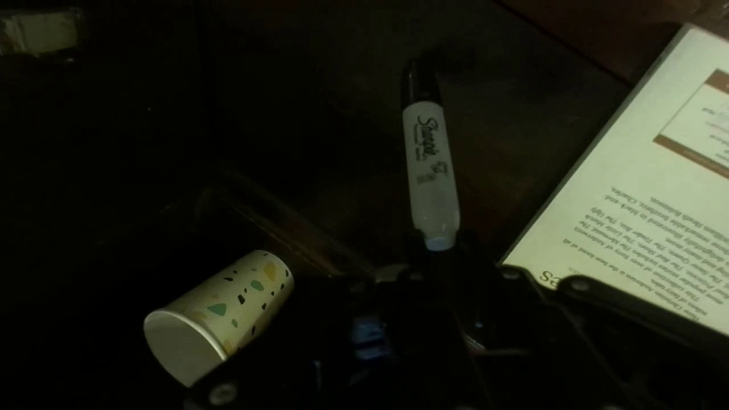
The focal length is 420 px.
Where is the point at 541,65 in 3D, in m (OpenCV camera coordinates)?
(0.100, -0.081, 0.238)

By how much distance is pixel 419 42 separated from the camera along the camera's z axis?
26.0cm

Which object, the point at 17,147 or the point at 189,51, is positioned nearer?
the point at 17,147

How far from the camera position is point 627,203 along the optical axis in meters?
0.243

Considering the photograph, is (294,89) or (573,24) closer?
(573,24)

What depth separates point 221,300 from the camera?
331mm

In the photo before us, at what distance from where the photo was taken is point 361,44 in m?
0.277

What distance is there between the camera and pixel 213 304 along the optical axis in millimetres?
325

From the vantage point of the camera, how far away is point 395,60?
0.272 metres

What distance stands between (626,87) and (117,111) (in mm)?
317

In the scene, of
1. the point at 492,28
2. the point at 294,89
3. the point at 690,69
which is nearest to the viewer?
the point at 690,69

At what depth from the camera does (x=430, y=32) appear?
0.836ft

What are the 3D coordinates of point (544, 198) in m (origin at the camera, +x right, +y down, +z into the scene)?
(0.117, -0.007, 0.275)

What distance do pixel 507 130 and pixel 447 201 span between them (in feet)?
0.405

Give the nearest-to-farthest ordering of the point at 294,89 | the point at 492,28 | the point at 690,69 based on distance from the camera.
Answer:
the point at 690,69 < the point at 492,28 < the point at 294,89

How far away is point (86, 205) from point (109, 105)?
71 millimetres

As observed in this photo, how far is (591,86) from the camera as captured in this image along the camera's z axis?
0.233 m

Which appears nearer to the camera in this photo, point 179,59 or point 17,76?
point 17,76

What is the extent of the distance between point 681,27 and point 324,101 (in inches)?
8.39

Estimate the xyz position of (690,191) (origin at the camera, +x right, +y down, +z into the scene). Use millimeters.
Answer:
(175, -9, 226)

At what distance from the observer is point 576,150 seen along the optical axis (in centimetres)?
25.3

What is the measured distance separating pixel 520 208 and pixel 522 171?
27mm

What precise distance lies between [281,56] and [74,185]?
16.5 centimetres
